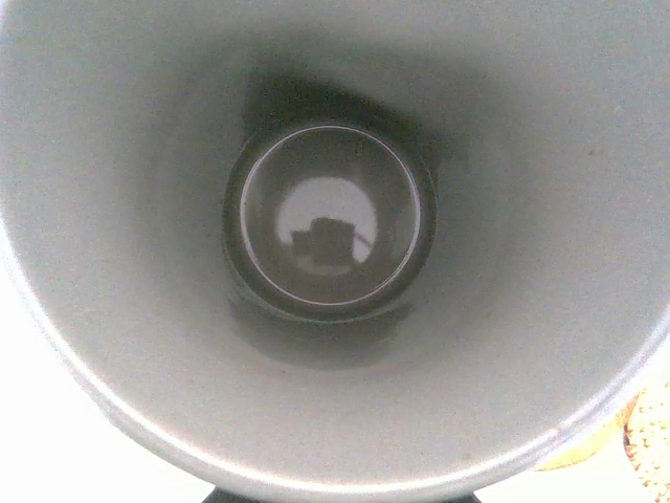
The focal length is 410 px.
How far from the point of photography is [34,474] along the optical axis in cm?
18.8

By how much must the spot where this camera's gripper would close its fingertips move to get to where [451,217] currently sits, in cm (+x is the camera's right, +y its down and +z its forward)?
(3.4, -4.4, 2.8)

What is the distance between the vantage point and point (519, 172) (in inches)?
3.31

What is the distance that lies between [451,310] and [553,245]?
1.06 inches

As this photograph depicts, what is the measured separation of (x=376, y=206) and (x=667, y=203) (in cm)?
10.4

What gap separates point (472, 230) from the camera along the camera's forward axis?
0.343ft

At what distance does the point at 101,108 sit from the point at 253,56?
0.130 feet

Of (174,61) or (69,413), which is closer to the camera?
(174,61)

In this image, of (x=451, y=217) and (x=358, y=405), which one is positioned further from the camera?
(x=451, y=217)

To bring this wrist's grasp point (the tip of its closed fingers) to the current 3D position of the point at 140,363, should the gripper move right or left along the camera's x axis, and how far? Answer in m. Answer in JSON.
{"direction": "left", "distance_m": 0.025}

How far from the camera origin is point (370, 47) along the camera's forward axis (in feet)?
0.311

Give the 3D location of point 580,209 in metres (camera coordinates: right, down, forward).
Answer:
(0.040, -0.007, 0.066)

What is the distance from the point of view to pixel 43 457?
7.44 inches

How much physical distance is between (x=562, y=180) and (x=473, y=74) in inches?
1.20

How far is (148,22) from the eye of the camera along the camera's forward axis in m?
0.063

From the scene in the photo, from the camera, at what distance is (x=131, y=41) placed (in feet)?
0.205

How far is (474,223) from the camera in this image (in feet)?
0.340

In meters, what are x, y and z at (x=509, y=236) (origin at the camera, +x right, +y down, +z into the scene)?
(0.036, -0.004, 0.084)

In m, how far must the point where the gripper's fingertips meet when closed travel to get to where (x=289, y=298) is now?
0.059

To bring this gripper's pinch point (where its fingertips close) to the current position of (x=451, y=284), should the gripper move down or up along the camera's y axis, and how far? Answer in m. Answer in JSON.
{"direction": "up", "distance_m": 0.025}

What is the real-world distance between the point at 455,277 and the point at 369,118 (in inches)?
2.62

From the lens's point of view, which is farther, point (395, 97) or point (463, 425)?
point (395, 97)

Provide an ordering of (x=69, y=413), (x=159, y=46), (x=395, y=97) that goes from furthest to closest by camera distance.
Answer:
(x=69, y=413), (x=395, y=97), (x=159, y=46)

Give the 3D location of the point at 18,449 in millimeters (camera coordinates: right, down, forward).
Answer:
(-147, 91, 189)

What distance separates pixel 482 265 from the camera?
9.2 centimetres

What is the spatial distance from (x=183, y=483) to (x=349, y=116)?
0.583 feet

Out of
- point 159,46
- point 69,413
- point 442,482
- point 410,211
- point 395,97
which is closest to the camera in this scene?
point 442,482
